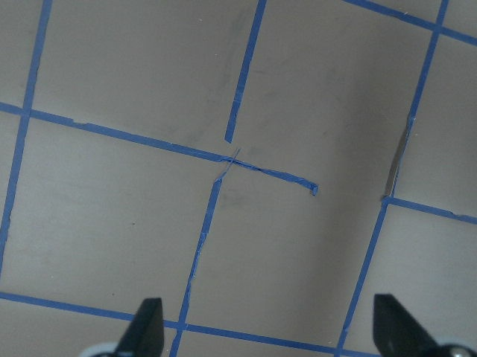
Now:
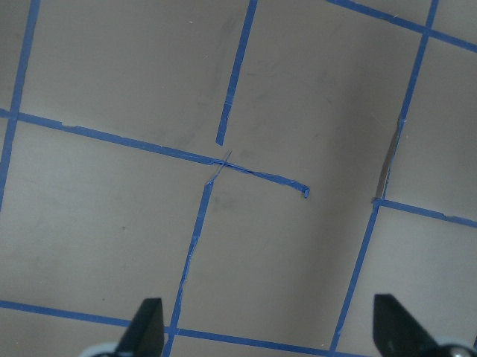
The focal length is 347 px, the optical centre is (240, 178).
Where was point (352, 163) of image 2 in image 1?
[361, 161]
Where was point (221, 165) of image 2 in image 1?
[230, 162]
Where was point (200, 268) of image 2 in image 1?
[208, 265]
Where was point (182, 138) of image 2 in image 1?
[191, 135]
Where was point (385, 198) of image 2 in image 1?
[394, 196]
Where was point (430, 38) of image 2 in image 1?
[440, 35]
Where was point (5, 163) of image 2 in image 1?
[18, 159]
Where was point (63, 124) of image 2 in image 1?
[75, 121]
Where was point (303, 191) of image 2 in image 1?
[312, 189]
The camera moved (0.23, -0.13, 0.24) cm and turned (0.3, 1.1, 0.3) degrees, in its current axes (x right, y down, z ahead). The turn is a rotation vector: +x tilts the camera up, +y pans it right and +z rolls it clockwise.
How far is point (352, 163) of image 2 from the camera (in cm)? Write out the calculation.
In image 1: (361, 161)
Lens distortion: small
Without the rotation = (361, 161) rotated by (-0.3, -1.1, -0.3) degrees = (353, 162)
Disparity in x = 353 - 352 = 1 px, too small to triangulate
Estimated depth ≈ 47.7 cm
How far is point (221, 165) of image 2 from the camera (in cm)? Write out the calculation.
In image 1: (230, 162)
Lens distortion: small
Without the rotation = (230, 162) rotated by (-0.3, -1.1, -0.3) degrees = (223, 164)
Disparity in x = 223 - 221 = 2 px, too small to triangulate
Estimated depth ≈ 45.2 cm
